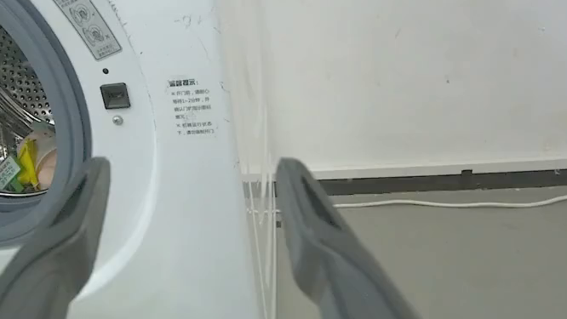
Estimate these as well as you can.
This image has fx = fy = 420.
Depth-wise, of the spot at pixel column 540, row 142 and the spot at pixel column 212, row 279, the nearer is the spot at pixel column 212, row 279.
Depth-wise, of the spot at pixel column 566, row 23 and the spot at pixel column 71, row 147, the nearer is the spot at pixel column 71, row 147.
The distance from the spot at pixel column 566, row 23 to the spot at pixel column 520, row 116 is 178 millimeters.
The distance from the camera to the spot at pixel column 520, row 116 is 906 millimeters.
The direct distance between the spot at pixel column 540, row 142 and the spot at pixel column 524, row 103 works out to 95 millimeters.
The camera is separated from the spot at pixel column 524, row 103 by 892 millimeters.
